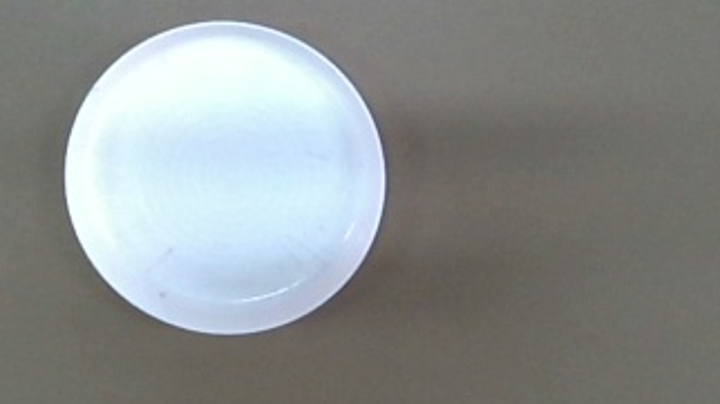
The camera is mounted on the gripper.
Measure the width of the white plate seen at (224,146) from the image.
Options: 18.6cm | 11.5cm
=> 18.6cm
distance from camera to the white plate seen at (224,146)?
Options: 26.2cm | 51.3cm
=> 51.3cm
